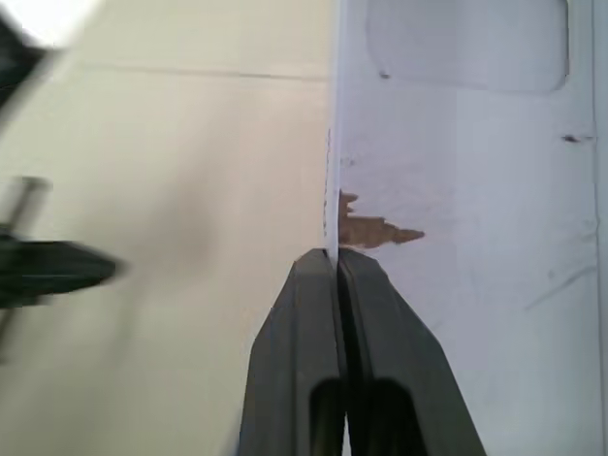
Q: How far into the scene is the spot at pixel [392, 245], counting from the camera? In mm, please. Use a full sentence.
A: Looking through the camera, the spot at pixel [392, 245] is about 130 mm away.
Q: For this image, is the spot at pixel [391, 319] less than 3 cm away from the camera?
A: Nope
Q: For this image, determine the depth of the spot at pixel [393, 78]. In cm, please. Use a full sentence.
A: The spot at pixel [393, 78] appears at a camera distance of 14 cm.
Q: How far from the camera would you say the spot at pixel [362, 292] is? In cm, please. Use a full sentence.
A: From the viewpoint of this photo, the spot at pixel [362, 292] is 7 cm away.
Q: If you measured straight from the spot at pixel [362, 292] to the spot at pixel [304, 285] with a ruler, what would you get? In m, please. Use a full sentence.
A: The distance separating the spot at pixel [362, 292] and the spot at pixel [304, 285] is roughly 0.01 m.
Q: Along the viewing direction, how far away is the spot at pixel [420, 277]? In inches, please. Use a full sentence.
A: The spot at pixel [420, 277] has a depth from the camera of 5 in.
